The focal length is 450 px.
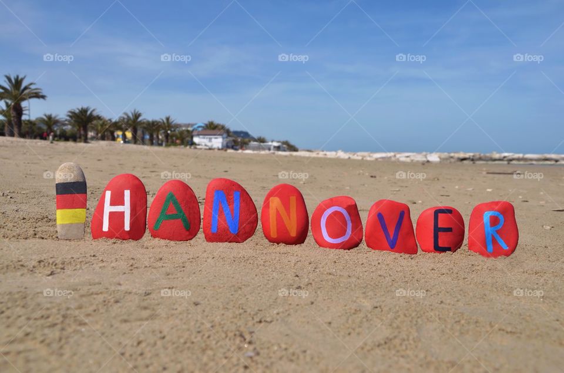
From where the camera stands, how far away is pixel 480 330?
10.2 ft

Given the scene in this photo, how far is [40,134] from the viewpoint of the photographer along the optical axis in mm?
34656

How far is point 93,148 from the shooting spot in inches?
607

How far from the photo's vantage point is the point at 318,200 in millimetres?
8672

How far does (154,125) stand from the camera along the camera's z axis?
4212 centimetres

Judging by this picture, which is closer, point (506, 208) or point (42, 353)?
point (42, 353)

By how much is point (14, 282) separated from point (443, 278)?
3668 mm

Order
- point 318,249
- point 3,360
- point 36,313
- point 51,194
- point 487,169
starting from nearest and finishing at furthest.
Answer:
point 3,360, point 36,313, point 318,249, point 51,194, point 487,169

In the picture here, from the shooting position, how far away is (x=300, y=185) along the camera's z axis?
1073 centimetres

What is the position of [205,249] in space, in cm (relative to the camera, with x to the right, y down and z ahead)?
(-82, 67, 486)

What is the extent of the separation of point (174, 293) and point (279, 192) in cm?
220

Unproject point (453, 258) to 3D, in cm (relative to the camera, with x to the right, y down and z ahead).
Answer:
(189, 80, 500)

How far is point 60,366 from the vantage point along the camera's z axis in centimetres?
238

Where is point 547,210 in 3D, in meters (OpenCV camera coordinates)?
(5.06, 0.46, 8.65)

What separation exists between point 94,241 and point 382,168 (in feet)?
47.8

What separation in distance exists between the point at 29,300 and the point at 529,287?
4.12m

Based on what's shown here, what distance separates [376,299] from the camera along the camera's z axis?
3.58m

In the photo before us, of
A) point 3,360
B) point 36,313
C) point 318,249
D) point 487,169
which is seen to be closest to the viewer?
point 3,360

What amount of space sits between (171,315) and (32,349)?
84cm

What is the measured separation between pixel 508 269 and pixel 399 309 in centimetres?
198

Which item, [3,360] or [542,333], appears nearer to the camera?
[3,360]

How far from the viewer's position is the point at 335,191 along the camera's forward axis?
10.2 metres
